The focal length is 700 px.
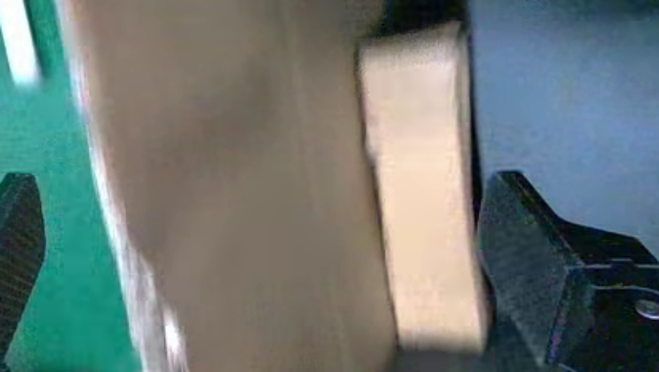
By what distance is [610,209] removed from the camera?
0.410 metres

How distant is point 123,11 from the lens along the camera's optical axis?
0.213 m

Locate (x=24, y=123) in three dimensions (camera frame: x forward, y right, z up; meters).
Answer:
(1.512, -0.707, 0.145)

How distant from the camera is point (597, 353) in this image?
10.5 centimetres

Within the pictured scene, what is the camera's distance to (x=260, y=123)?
296 mm

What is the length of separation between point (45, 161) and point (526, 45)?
1.380 m

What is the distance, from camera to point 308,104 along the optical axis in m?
0.334

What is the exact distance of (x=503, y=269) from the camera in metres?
0.154

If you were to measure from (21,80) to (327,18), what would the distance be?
132.0cm

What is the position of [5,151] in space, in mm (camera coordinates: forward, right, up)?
(1569, -782, 81)

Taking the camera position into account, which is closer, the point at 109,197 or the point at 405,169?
the point at 109,197

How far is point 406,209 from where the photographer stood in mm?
419

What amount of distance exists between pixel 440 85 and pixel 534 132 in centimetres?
6.6

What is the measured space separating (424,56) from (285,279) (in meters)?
0.142

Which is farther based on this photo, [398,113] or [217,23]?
[398,113]

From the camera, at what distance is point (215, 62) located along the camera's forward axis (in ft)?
0.864

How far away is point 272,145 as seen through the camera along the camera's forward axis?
307 millimetres

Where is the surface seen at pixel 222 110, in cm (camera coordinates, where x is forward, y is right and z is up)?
(26.9, -4.3, 3.0)

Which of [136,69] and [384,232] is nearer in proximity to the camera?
[136,69]

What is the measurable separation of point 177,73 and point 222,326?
0.103m

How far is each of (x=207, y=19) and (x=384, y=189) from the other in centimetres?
19.0
